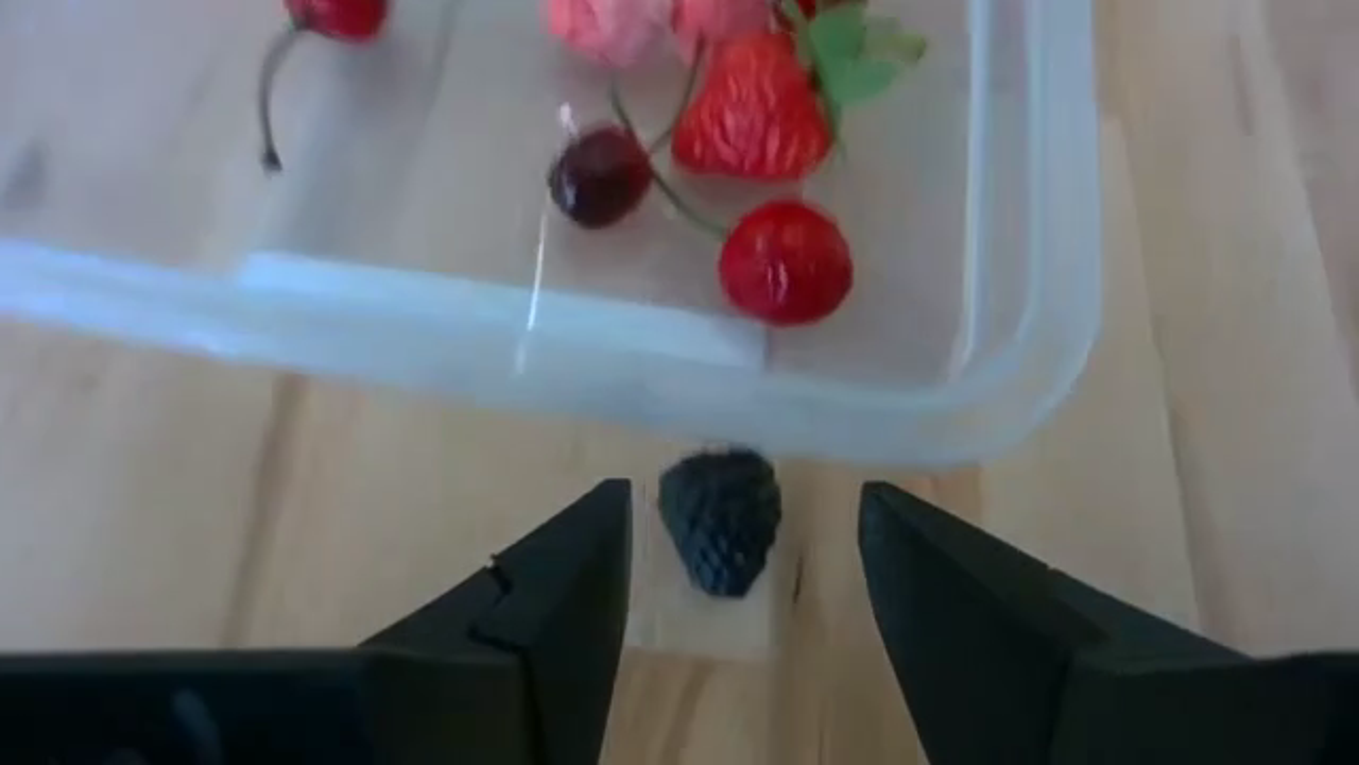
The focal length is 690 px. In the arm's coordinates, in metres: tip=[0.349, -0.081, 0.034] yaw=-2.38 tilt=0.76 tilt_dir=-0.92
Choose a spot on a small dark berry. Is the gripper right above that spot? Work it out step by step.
Small dark berry: at (720, 517)
Spot straight below the gripper: (735, 527)
Offset right in the picture ≈ -0.003 m
Offset up in the picture ≈ 0.001 m
Picture right, in the arm's axes = (cos(yaw), sin(yaw)) = (cos(-2.38), sin(-2.38)) = (-0.724, -0.690)
Picture up, in the arm's axes = (-sin(yaw), cos(yaw)) = (0.690, -0.724)
Move = offset right × picture right + offset up × picture up = -0.003 × (-0.724, -0.690) + 0.001 × (0.690, -0.724) = (0.003, 0.001) m
New position = tip + move = (0.349, -0.081) + (0.003, 0.001) = (0.352, -0.080) m
Distance to move = √(0.003² + 0.001²) = 0.003 m
Lined up (within 0.02 m)? 0.003 < 0.02, so yes
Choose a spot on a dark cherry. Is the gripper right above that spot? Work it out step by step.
Dark cherry: at (599, 175)
Spot straight below the gripper: (735, 527)
Offset right in the picture ≈ -0.027 m
Offset up in the picture ≈ 0.073 m
Picture right, in the arm's axes = (cos(yaw), sin(yaw)) = (cos(-2.38), sin(-2.38)) = (-0.724, -0.690)
Picture up, in the arm's axes = (-sin(yaw), cos(yaw)) = (0.690, -0.724)
Move = offset right × picture right + offset up × picture up = -0.027 × (-0.724, -0.690) + 0.073 × (0.690, -0.724) = (0.070, -0.034) m
New position = tip + move = (0.349, -0.081) + (0.070, -0.034) = (0.419, -0.115) m
Distance to move = √(0.070² + (-0.034)²) = 0.078 m
Lined up (within 0.02 m)? 0.078 ≥ 0.02, so no
